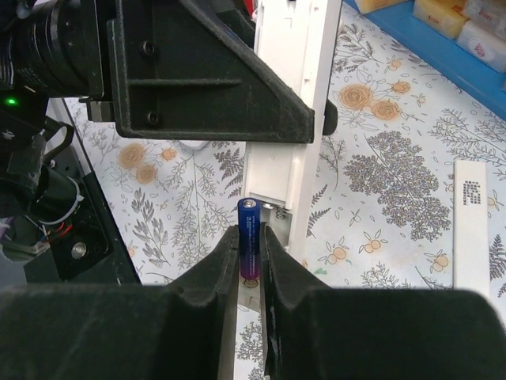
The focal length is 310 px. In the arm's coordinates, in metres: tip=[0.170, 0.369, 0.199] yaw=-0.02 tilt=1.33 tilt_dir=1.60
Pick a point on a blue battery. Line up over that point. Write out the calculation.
Blue battery: at (248, 206)
Spot straight below the gripper: (250, 233)
Offset right in the picture ≈ 0.003 m
Offset up in the picture ≈ 0.006 m
Picture right, in the arm's axes = (cos(yaw), sin(yaw)) = (cos(-0.02), sin(-0.02)) = (1.000, -0.020)
Picture up, in the arm's axes = (-sin(yaw), cos(yaw)) = (0.020, 1.000)
Move = offset right × picture right + offset up × picture up = 0.003 × (1.000, -0.020) + 0.006 × (0.020, 1.000) = (0.003, 0.006) m
New position = tip + move = (0.170, 0.369) + (0.003, 0.006) = (0.173, 0.375) m
Length of the move = √(0.003² + 0.006²) = 0.007 m
Lined up before moving (within 0.02 m)? 0.007 < 0.02, so yes
